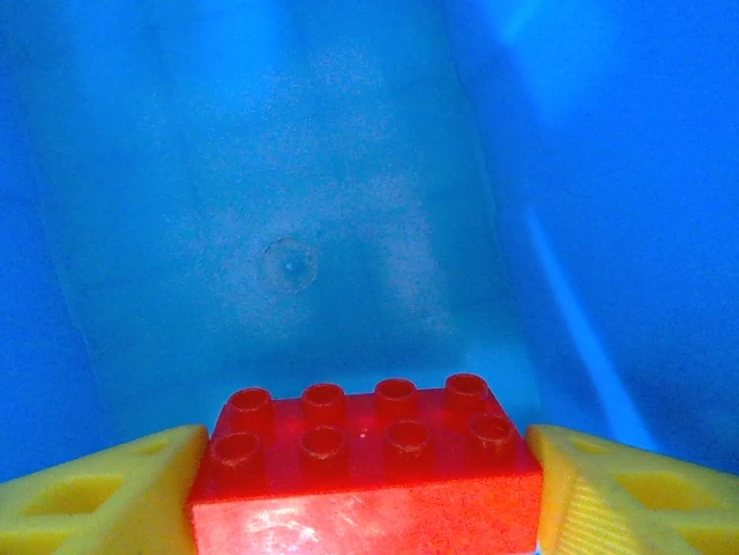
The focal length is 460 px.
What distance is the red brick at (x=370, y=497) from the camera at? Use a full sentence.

From the lens, the red brick at (x=370, y=497) is about 7.7 cm away.

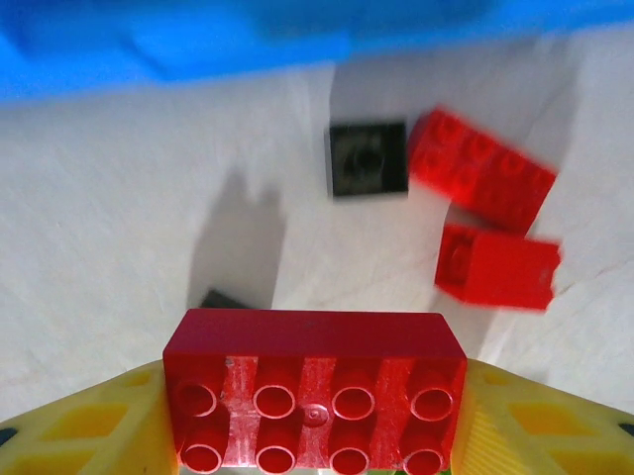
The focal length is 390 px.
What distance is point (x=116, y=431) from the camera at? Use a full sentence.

From the lens, point (x=116, y=431) is about 6.2 cm away.

